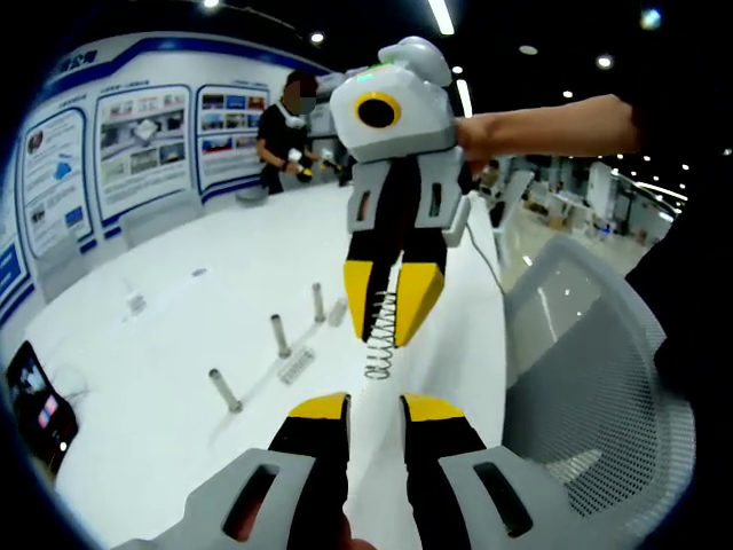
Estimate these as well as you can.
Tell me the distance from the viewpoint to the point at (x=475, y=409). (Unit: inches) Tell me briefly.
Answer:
The point at (x=475, y=409) has a depth from the camera of 8.2 inches.
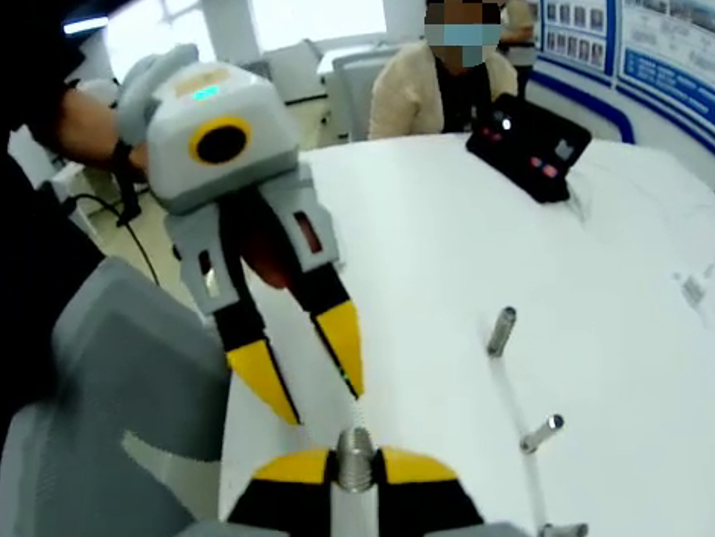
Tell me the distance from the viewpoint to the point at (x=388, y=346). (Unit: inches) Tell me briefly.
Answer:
The point at (x=388, y=346) has a depth from the camera of 11.4 inches.
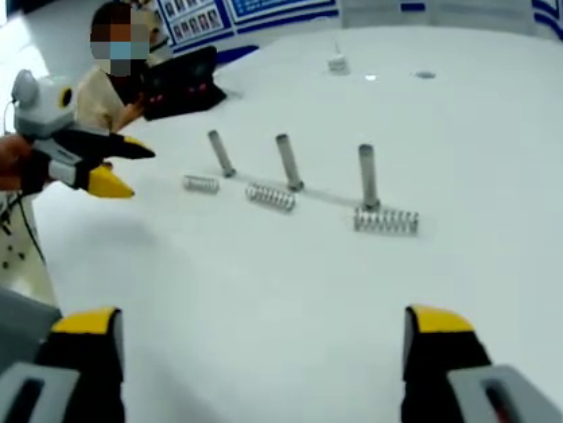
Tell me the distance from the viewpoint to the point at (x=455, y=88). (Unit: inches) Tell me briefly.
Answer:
The point at (x=455, y=88) has a depth from the camera of 13.9 inches.
